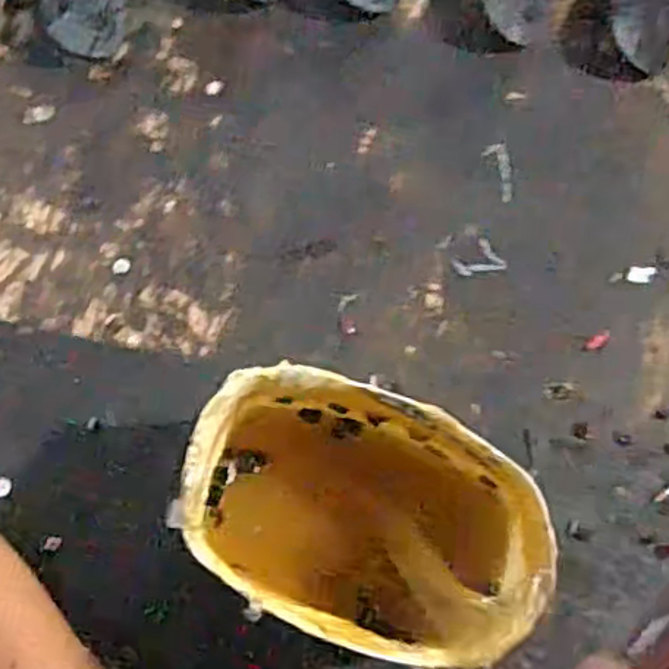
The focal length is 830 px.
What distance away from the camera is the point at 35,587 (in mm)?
499

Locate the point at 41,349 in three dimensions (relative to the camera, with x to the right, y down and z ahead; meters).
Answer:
(-0.215, 0.011, 0.597)

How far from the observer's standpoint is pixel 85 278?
61.7cm

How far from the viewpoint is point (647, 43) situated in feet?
2.23

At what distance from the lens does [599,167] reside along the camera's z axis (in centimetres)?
65.7

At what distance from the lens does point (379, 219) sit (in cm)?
64.4

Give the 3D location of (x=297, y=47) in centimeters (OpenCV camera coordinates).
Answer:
(-3.1, -23.9, 68.1)

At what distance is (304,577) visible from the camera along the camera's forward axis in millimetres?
517

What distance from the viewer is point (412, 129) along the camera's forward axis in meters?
0.67

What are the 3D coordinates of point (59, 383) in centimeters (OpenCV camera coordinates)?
(-19.9, 3.6, 59.2)

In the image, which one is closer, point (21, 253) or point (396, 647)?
point (396, 647)

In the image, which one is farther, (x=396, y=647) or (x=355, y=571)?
(x=355, y=571)

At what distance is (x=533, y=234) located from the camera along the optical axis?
2.106 feet

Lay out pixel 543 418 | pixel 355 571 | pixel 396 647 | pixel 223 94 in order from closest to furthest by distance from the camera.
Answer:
pixel 396 647, pixel 355 571, pixel 543 418, pixel 223 94

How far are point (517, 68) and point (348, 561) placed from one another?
1.350ft

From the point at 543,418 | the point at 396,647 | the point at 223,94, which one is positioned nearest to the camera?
the point at 396,647

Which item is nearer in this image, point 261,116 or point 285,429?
point 285,429

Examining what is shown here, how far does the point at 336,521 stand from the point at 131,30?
43.9 centimetres

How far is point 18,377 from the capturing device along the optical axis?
0.59 metres

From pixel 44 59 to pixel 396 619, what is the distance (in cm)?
51.0

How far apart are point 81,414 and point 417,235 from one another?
0.935 feet

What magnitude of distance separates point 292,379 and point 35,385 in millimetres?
230

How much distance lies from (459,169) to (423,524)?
28.8cm
